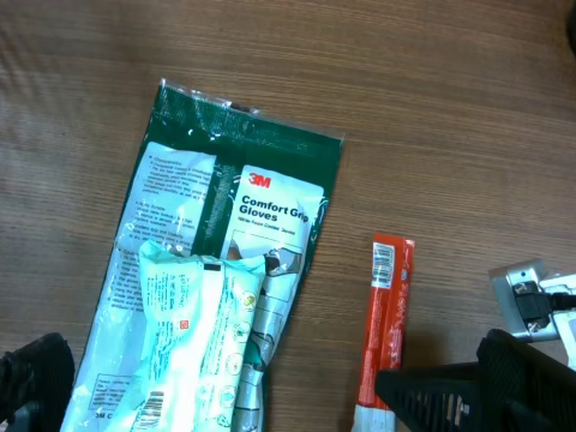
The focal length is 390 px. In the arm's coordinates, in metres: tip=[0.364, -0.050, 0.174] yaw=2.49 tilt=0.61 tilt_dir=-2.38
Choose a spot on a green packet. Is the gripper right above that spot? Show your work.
Green packet: pixel (231, 187)
Going straight down, the gripper lands at: (247, 305)
Gap right in the image ≈ -0.012 m
Gap up in the image ≈ 0.079 m
Image right, in the arm's axes = (cos(yaw), sin(yaw)) = (cos(2.49), sin(2.49)) = (-0.795, 0.606)
Image up, in the arm's axes = (-sin(yaw), cos(yaw)) = (-0.606, -0.795)
Move = gap right × image right + gap up × image up = -0.012 × (-0.795, 0.606) + 0.079 × (-0.606, -0.795) = (-0.038, -0.070) m
Target = tip + move = (0.364, -0.050) + (-0.038, -0.070) = (0.326, -0.120) m
Distance to move = √((-0.038)² + (-0.070)²) = 0.080 m
Lined up (within 0.02 m)? 0.080 ≥ 0.02, so no
